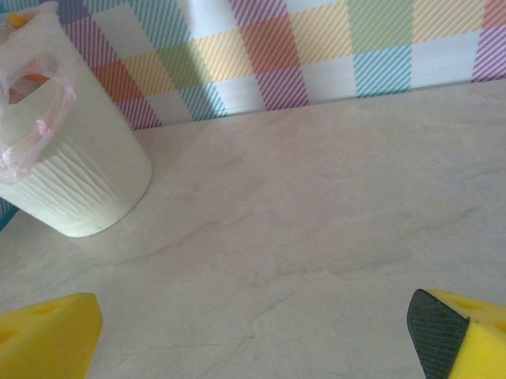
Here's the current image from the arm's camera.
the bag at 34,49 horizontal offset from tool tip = 10.3in to the left
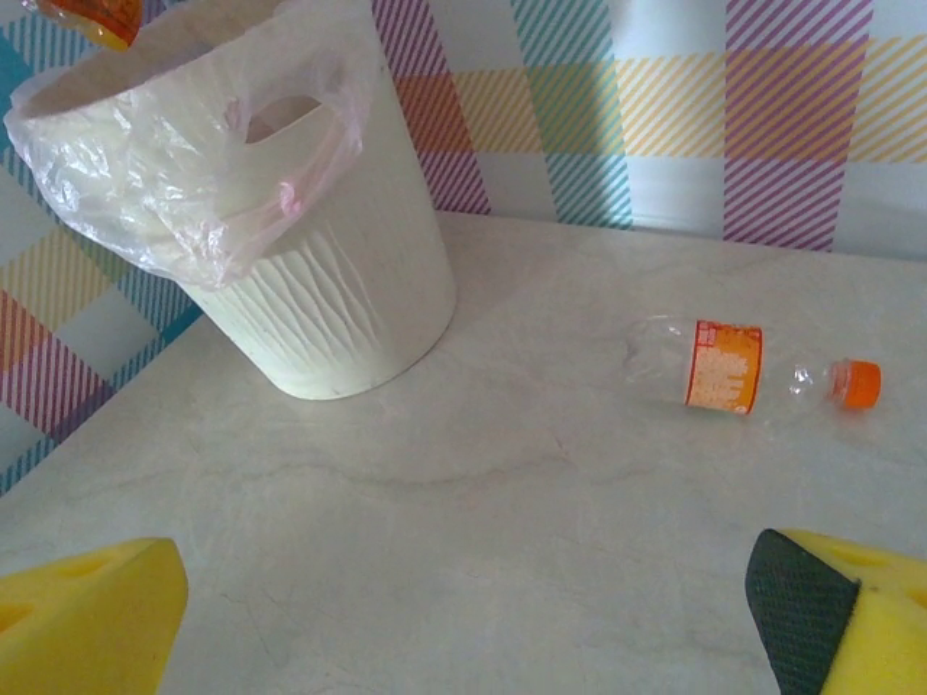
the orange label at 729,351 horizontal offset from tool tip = 6.9in to the right
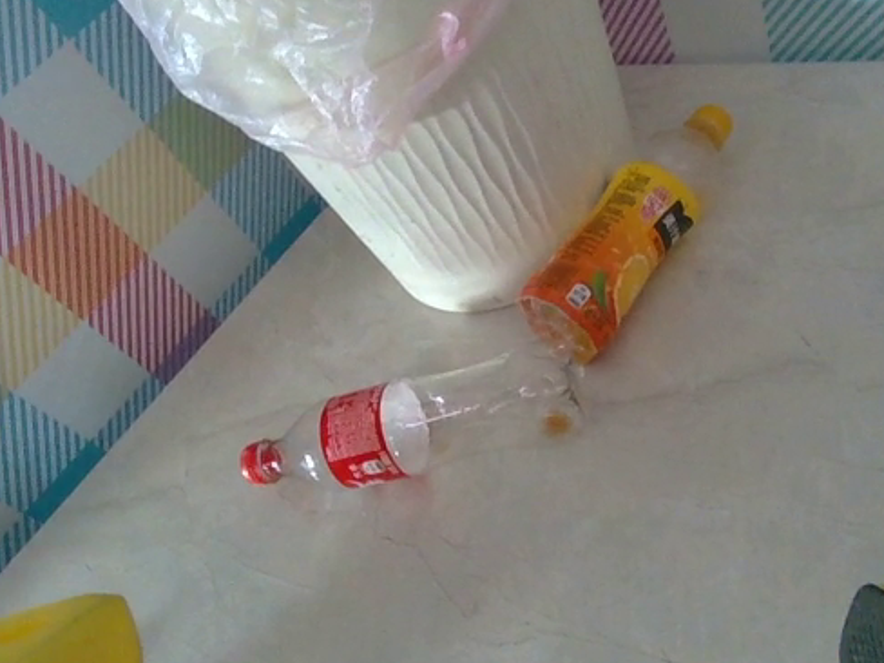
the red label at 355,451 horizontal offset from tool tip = 3.1in to the left
